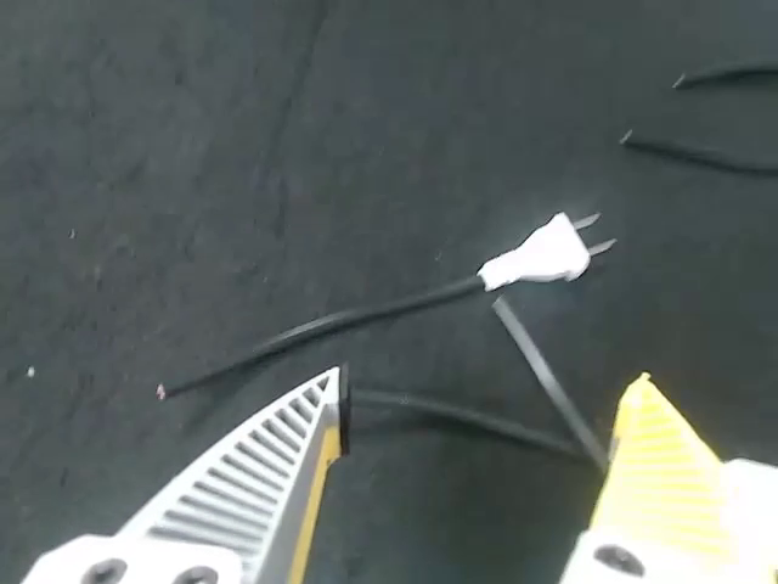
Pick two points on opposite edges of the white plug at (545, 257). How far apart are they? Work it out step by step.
Actual size ≈ 2.2 cm
Endpoints: (530, 235), (560, 278)
Size in the image = sqrt((560 - 530)^2 + (278 - 235)^2) = 52 px
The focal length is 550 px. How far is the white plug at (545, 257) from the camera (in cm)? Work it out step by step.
Depth = focal length * actual size / size in the image = 550 * 2.2 / 52 = 23.3 cm
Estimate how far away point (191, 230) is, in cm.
22.2
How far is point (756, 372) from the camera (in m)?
0.217
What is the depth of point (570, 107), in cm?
26.2
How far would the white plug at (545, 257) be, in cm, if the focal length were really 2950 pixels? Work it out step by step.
Depth = focal length * actual size / size in the image = 2950 * 2.2 / 52 = 124.8 cm
